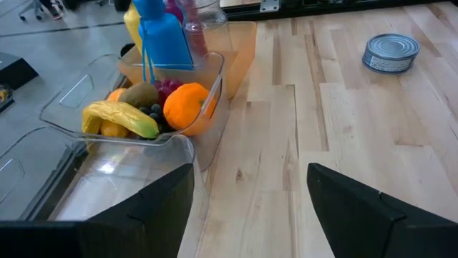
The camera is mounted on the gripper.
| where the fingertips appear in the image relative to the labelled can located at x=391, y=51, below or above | below |
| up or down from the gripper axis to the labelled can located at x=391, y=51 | up |
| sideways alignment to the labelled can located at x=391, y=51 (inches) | right by 10.7 |
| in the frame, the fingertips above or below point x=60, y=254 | above |
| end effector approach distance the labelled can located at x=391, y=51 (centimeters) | 33.1 |
